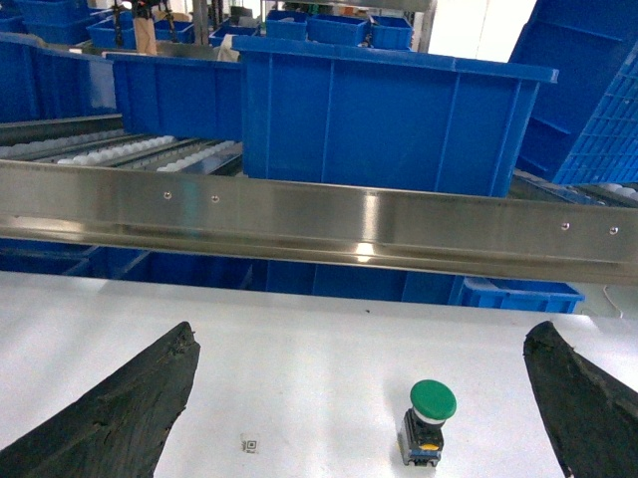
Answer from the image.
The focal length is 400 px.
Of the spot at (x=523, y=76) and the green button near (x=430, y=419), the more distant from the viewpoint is the spot at (x=523, y=76).
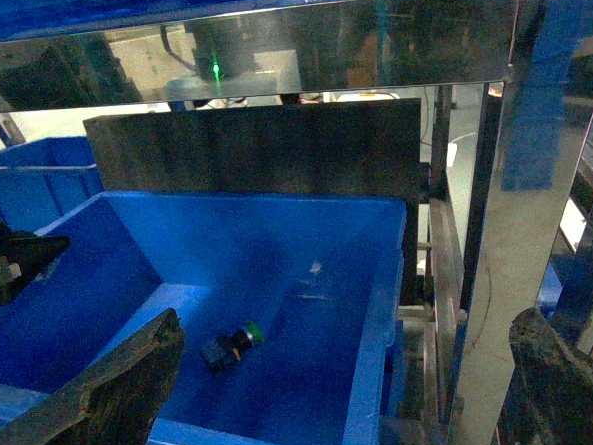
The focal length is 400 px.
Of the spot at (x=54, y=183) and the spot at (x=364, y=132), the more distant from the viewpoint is the spot at (x=54, y=183).
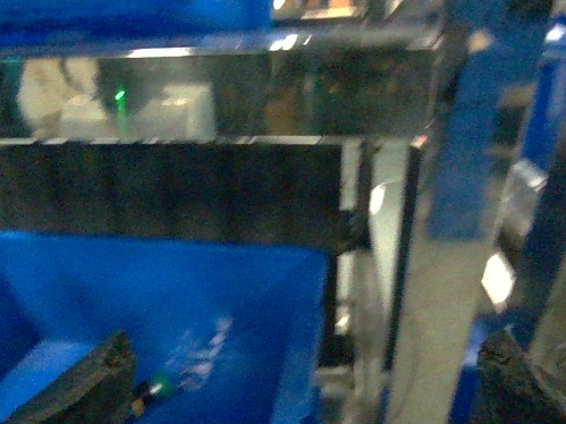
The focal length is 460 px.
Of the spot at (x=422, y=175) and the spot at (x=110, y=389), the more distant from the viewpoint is the spot at (x=422, y=175).
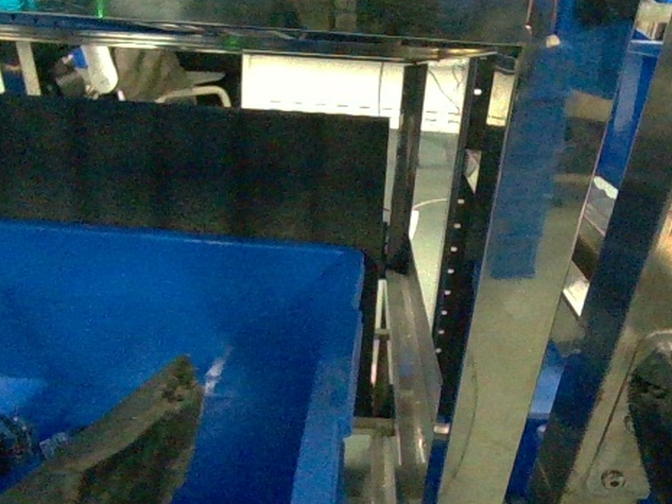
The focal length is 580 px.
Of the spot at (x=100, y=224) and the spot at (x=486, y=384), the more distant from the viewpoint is the spot at (x=100, y=224).
